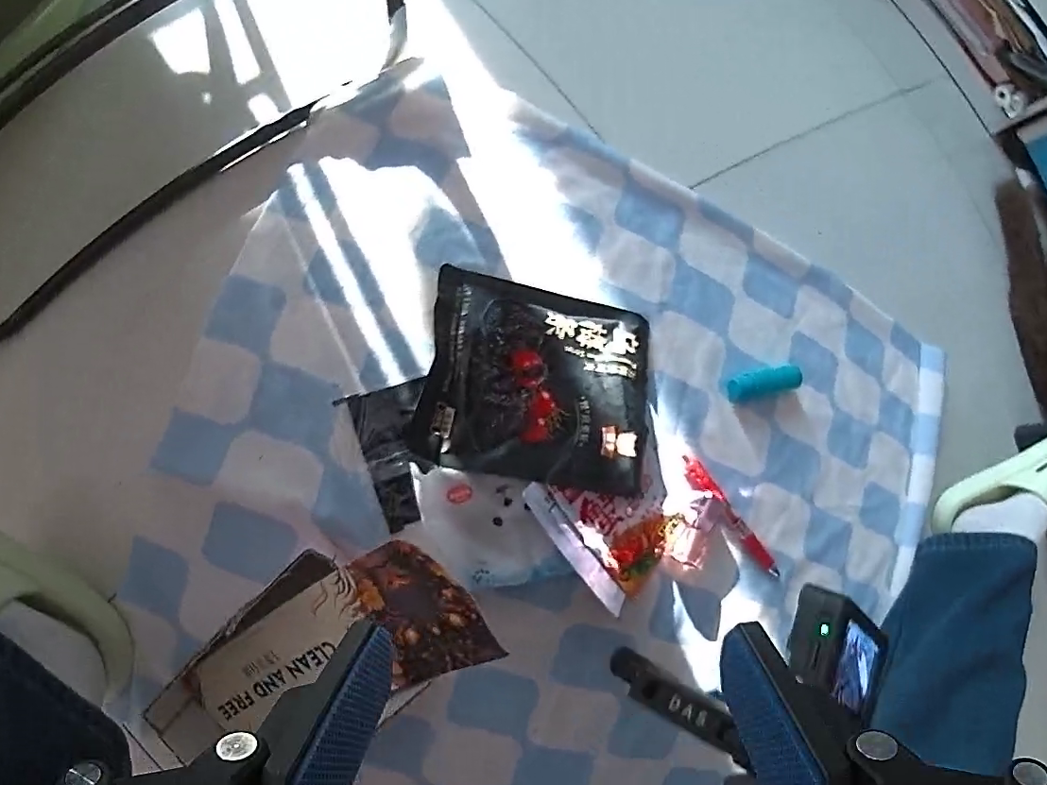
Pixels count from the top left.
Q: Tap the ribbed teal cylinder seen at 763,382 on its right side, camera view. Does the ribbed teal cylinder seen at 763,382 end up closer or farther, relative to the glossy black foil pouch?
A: Closer
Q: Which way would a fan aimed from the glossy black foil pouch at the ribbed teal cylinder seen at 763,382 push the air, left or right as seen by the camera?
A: Right
